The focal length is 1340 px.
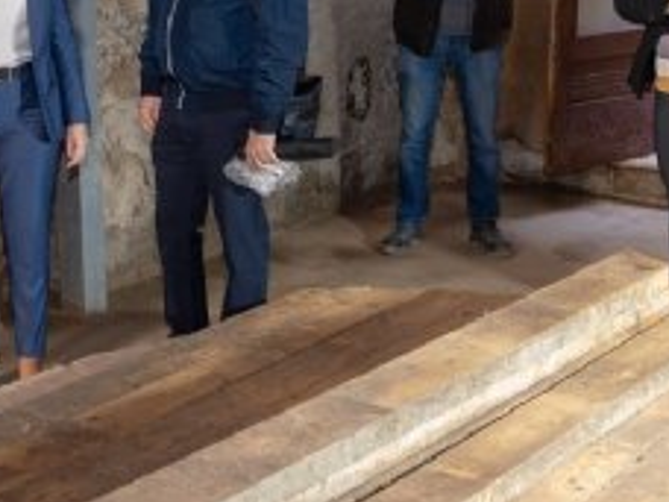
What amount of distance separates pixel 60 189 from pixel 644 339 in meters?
2.20

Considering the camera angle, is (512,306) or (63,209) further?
(63,209)

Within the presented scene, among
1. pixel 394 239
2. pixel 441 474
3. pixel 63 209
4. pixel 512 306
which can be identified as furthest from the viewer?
pixel 394 239

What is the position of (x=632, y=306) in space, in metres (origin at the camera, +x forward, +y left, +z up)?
(3.44, -0.73, -0.14)

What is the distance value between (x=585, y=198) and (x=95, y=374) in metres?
4.28

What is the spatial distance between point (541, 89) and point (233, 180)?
3.25 meters

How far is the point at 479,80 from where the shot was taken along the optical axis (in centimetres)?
570

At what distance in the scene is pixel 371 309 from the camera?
3.43 meters

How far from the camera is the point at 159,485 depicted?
216 centimetres

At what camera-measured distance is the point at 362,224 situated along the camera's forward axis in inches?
245

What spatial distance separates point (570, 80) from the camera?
671 centimetres

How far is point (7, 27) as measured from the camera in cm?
370

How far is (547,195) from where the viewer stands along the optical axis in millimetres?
6857

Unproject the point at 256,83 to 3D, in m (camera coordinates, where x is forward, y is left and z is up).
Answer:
(3.83, 0.23, 0.48)

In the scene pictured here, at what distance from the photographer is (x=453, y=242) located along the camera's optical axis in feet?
19.5

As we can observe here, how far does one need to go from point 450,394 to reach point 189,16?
1620 millimetres

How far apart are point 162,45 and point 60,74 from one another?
12.4 inches

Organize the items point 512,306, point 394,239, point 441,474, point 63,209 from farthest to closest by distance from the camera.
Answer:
point 394,239
point 63,209
point 512,306
point 441,474

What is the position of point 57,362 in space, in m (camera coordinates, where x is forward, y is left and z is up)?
(4.40, 0.93, -0.37)

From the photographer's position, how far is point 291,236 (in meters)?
5.98

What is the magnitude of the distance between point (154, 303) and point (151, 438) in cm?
254

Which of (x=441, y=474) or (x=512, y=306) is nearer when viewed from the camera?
(x=441, y=474)

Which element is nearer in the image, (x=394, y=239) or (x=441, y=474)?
(x=441, y=474)
